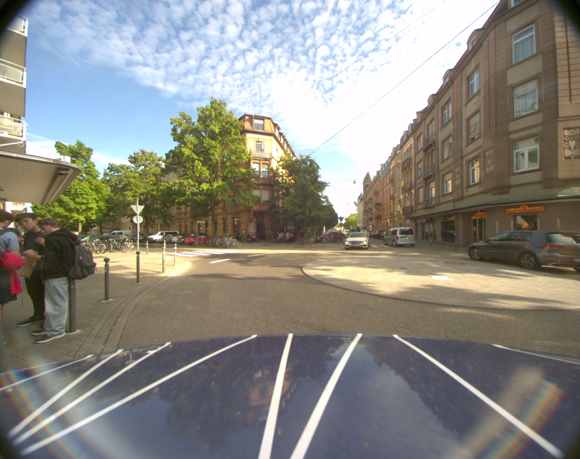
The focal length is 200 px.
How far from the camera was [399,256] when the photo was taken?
1266cm

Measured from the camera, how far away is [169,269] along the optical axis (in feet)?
29.4

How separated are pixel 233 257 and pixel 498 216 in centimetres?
1796

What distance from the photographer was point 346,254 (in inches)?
555

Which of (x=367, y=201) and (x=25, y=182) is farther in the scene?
(x=367, y=201)

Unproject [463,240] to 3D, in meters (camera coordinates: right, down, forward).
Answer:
(14.92, 0.74, 17.65)

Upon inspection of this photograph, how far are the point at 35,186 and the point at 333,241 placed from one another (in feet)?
79.0

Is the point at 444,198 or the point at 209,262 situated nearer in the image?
the point at 209,262

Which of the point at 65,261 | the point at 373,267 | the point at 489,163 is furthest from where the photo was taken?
the point at 489,163

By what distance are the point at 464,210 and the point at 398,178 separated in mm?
24192

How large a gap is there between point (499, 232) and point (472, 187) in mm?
4600

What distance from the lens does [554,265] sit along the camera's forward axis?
6.40 m

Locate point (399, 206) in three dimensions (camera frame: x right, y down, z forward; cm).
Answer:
(1984, -458, 3745)

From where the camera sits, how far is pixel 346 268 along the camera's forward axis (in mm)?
8233

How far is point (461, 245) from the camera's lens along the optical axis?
1792 cm

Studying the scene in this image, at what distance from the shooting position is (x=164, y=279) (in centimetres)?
722

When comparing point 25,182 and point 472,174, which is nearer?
point 25,182

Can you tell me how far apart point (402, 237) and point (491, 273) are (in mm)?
10995

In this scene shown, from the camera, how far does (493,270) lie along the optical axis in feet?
25.3

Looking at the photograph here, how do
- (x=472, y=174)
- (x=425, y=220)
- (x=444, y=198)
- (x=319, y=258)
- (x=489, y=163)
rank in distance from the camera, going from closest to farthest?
(x=319, y=258), (x=489, y=163), (x=472, y=174), (x=444, y=198), (x=425, y=220)

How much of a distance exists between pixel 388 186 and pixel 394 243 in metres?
31.5

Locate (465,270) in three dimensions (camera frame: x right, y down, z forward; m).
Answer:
(6.51, 1.43, 7.61)

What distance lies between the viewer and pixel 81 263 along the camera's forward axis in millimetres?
3121
